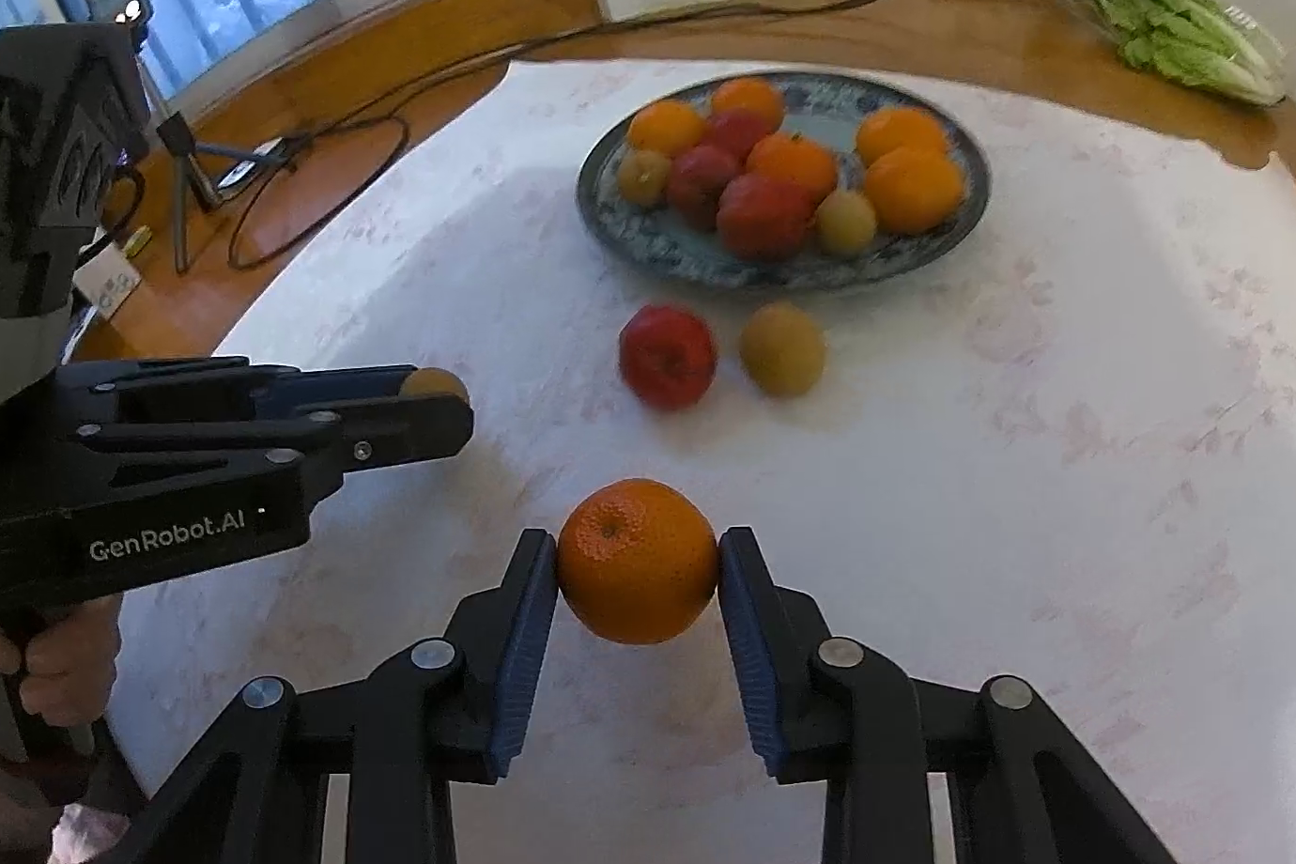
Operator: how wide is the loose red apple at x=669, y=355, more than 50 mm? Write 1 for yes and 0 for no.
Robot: 0
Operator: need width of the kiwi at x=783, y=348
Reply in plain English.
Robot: Around 28 mm, I'd say.
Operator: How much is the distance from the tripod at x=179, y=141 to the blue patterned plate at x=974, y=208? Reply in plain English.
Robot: Somewhere around 629 mm.
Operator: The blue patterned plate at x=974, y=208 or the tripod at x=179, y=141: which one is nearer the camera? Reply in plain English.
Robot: That would be the blue patterned plate.
